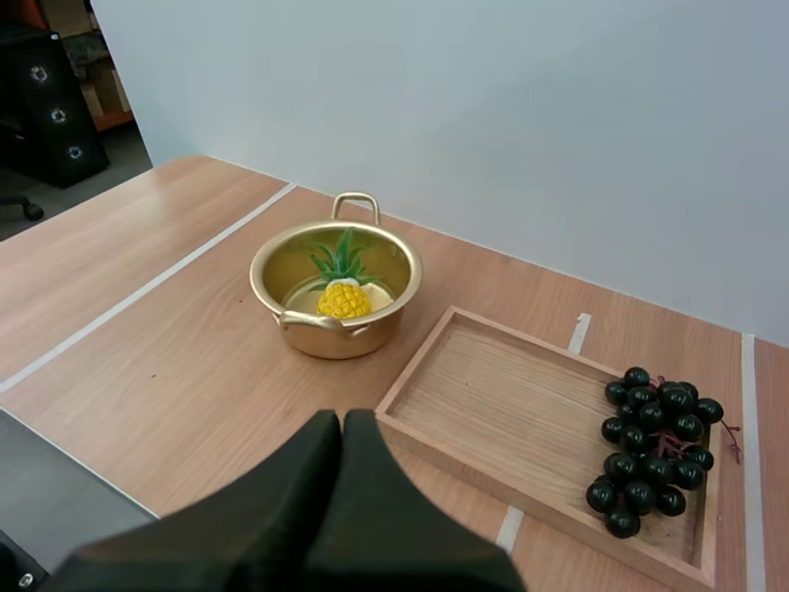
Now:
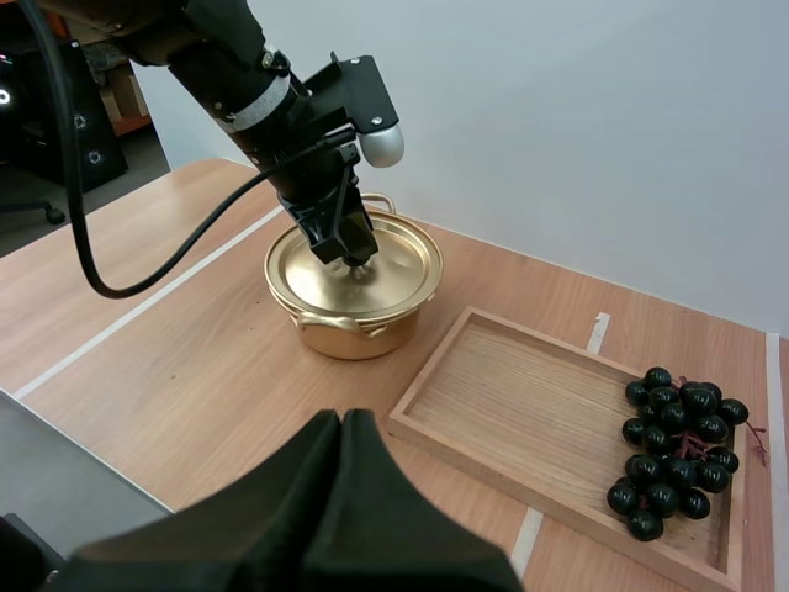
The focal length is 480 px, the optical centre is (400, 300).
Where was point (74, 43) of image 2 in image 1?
[54, 35]
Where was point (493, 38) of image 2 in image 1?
[478, 40]
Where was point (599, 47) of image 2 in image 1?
[582, 51]
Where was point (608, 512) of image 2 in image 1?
[586, 510]
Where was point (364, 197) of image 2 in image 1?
[348, 197]
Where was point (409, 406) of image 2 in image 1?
[392, 405]
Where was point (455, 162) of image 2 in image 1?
[440, 162]
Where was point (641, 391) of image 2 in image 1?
[620, 390]
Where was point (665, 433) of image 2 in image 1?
[643, 432]
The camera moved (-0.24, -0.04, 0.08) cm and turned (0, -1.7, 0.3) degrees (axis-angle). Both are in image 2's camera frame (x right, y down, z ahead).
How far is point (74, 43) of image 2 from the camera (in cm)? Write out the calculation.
In image 1: (54, 35)
Lens distortion: small
Corrected for the turn = (54, 35) rotated by (0, 1.7, -0.3) degrees = (74, 42)
Shift in y = 42 - 43 = -1 px, too small to triangulate
Estimated depth ~ 171.0 cm
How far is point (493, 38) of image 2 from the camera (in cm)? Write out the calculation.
In image 1: (478, 40)
Lens distortion: small
Corrected for the turn = (478, 40) rotated by (0, 1.7, -0.3) degrees = (491, 38)
Shift in x = 491 - 493 = -2 px, too small to triangulate
Estimated depth ~ 46.7 cm
